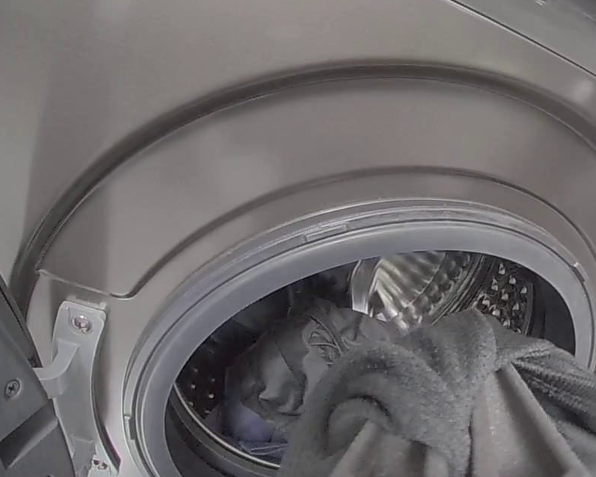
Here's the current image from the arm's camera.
Question: How far from the camera would you say point x=387, y=283 is in inches?
Answer: 20.9 in

Question: Say how far point x=139, y=229 is from point x=184, y=168. Report lengths in inches.
Answer: 1.4 in

Question: From where this photo was taken, how far away is point x=139, y=229 in inches?
Answer: 7.2 in

Question: Assess if point x=574, y=310 is at a larger distance from the camera than point x=184, y=168. (Y/N)
Answer: Y

Question: Please compute the straight-line distance between point x=134, y=115 and point x=261, y=263. Report lengths in inches.
Answer: 3.2 in

Question: Point x=261, y=263 is how far from the camera in inches?
Answer: 7.3 in

Question: What's the z-distance of point x=399, y=170 from the camera in inches?
Answer: 6.9 in

